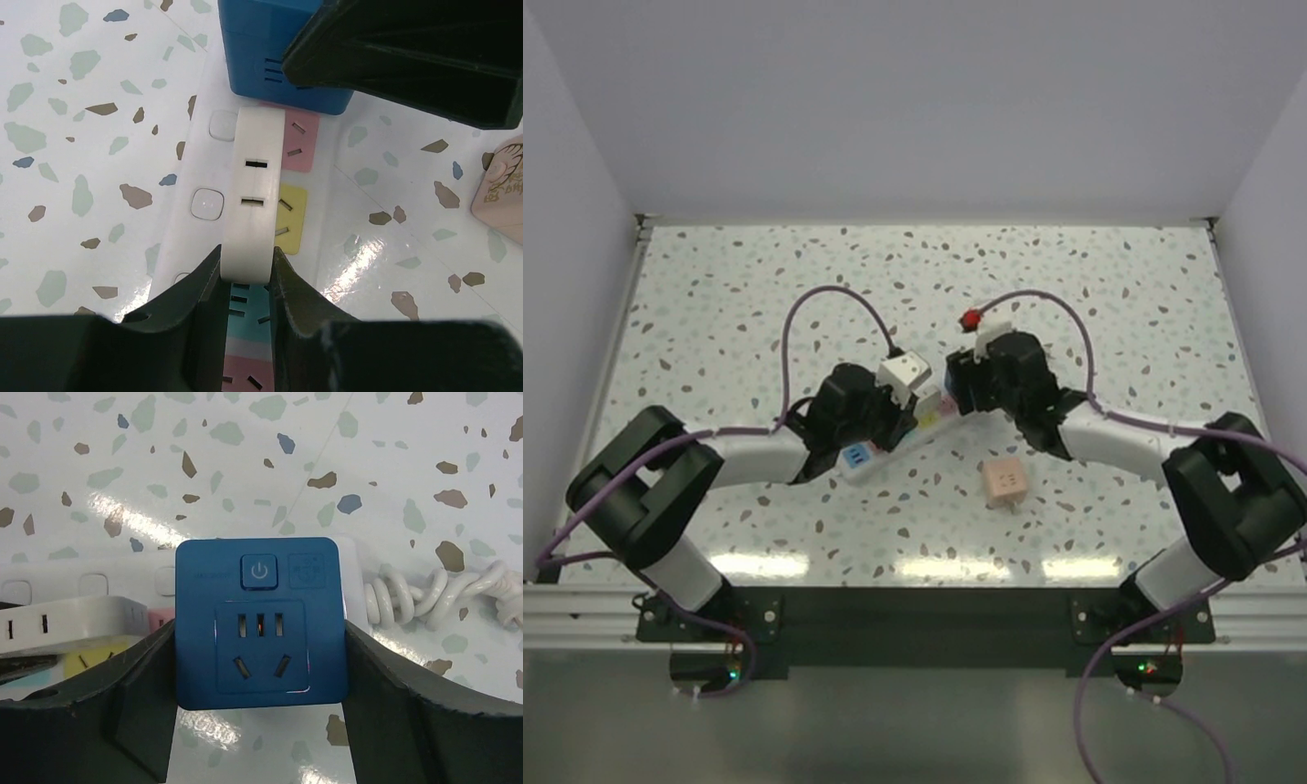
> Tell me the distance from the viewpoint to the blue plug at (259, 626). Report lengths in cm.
12.5 cm
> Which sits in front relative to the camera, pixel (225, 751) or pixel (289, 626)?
pixel (289, 626)
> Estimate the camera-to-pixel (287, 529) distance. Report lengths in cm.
22.4 cm
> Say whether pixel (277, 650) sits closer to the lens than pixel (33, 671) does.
yes
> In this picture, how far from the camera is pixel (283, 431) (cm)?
23.2 cm
